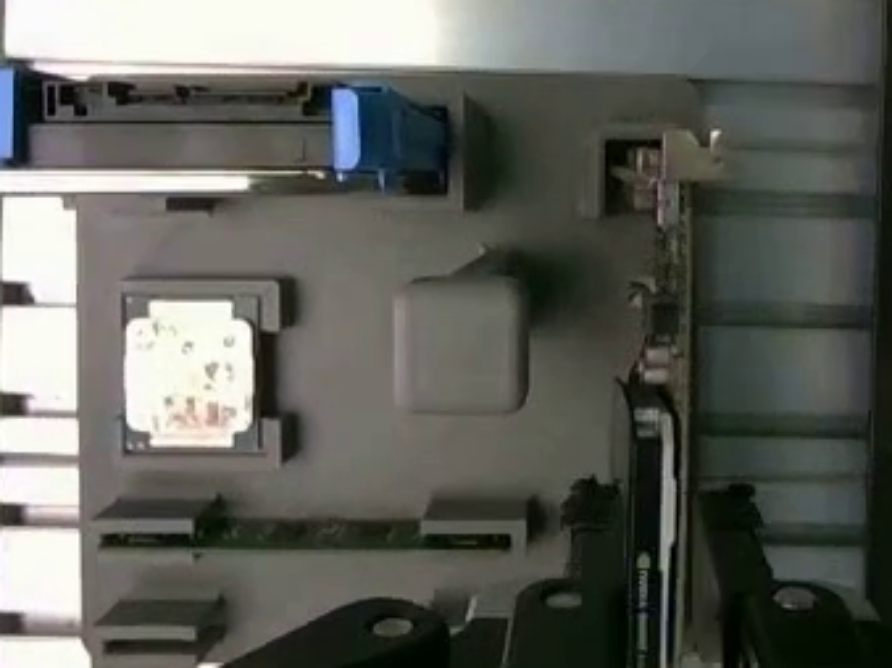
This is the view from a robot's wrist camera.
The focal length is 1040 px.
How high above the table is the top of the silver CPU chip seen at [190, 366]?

2.2 centimeters

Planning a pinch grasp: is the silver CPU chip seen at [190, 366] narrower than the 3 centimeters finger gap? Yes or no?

no

